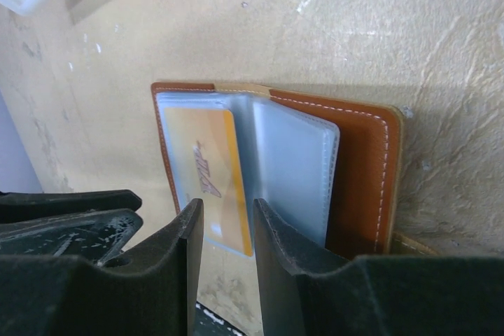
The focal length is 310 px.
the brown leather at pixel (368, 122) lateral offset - Right by 4.8 cm.
